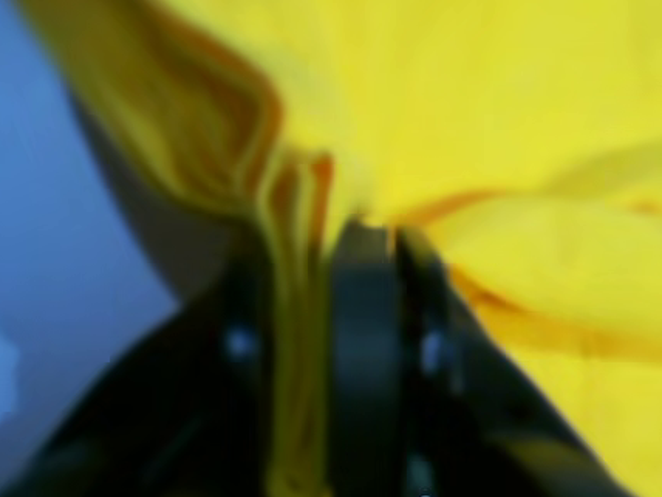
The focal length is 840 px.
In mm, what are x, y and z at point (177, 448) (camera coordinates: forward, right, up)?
(80, -15, -19)

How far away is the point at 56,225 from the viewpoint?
0.169 metres

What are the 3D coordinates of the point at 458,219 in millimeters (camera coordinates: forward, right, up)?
(157, 24, 5)

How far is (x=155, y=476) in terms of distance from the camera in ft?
0.250

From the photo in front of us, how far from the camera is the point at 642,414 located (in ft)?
0.529

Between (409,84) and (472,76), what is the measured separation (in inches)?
0.52

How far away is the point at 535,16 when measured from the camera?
169 millimetres

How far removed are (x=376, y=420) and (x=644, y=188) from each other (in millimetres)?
96

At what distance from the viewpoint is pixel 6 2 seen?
176 millimetres

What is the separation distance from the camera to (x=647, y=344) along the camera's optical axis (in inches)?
6.35

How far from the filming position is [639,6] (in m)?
0.173

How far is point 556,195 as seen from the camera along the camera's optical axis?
16.2 cm

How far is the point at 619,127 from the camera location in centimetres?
16.8

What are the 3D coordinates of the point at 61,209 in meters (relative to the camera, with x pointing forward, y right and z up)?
(0.170, -0.054, 0.007)
